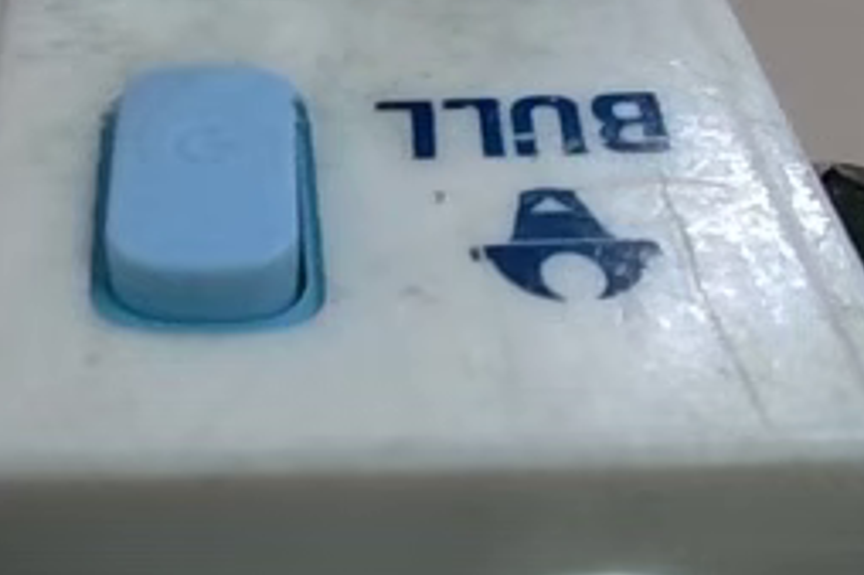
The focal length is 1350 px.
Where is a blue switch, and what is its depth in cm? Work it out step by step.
Pixel: (205, 195)
Endpoints: (103, 195), (311, 195)
Apparent size = 311 − 103 = 208 px
Physical size ≈ 1.2 cm
Distance from the camera = focal length × physical size / apparent size = 1350 × 1.2 / 208 = 7.8 cm
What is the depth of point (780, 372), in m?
0.073
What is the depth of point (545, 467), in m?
0.069
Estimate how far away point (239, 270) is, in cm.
7.3
